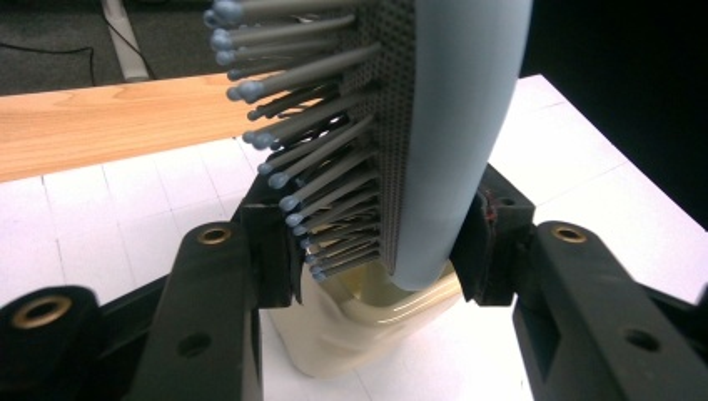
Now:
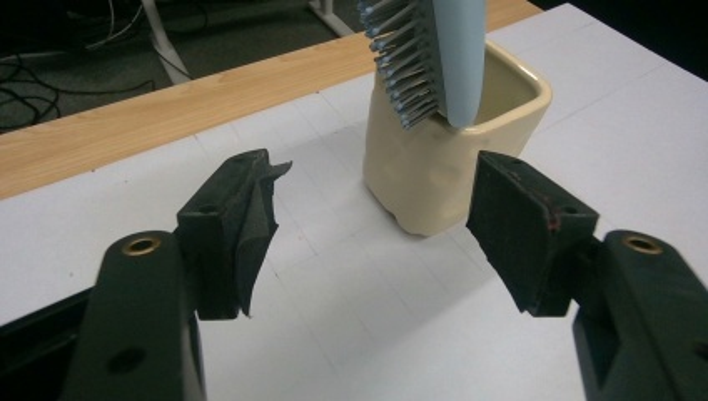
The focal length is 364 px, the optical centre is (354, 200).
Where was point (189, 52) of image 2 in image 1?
[144, 24]
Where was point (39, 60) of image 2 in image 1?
out of view
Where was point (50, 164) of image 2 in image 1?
out of view
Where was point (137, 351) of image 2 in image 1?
on the gripper
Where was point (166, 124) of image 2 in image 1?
[15, 147]
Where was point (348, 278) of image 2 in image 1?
out of view
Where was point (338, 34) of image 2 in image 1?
hidden
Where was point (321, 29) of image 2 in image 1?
hidden
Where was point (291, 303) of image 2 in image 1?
out of view
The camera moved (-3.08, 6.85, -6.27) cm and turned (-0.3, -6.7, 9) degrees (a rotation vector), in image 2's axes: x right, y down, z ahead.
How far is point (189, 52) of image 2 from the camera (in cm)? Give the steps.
Same point in image 1: (144, 24)
Lens distortion: small
Without the rotation = (144, 24) rotated by (0.3, 6.7, -9) degrees = (174, 62)
Disparity in x = 174 − 189 = -15 px
Pixels from centre = 174 − 354 = -180 px
Depth = (focal length × move right − pixels from centre × move ahead) / disparity = (364 × (-3.08) − (-180) × (-6.27)) / (-15) = (-1121.12 − 1128.6) / (-15) = -2249.72 / (-15) = 150.0 cm
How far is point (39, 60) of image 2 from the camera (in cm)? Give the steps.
Same point in image 1: out of view, so can't triangulate
Depth by eye ≈ 137.8 cm
